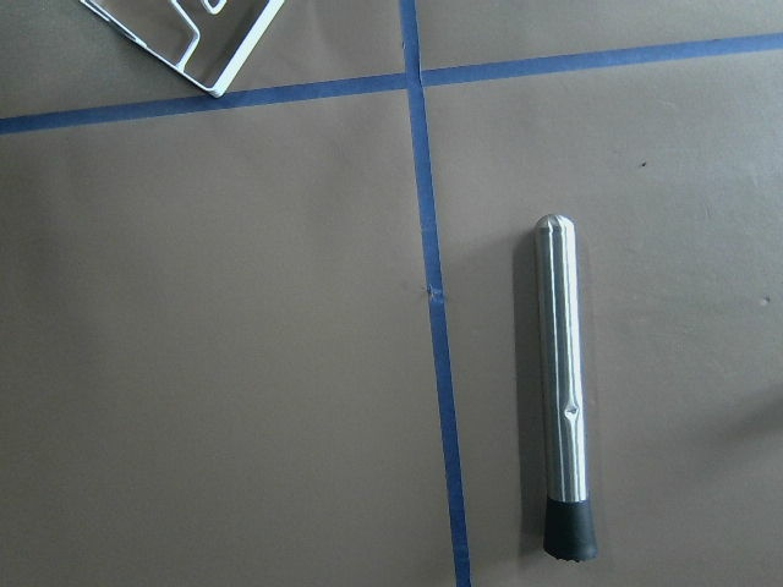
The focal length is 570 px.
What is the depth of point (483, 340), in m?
0.361
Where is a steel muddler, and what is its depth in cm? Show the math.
Position in the image: (565, 405)
Edge pixels: (560, 215), (570, 560)
Span in the image = √((570 - 560)² + (560 - 215)²) = 345 px
Physical span ≈ 20.7 cm
Distance = focal length · physical span / span in the image = 570 · 20.7 / 345 = 34.2 cm
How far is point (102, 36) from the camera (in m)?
0.354
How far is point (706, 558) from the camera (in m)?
0.366
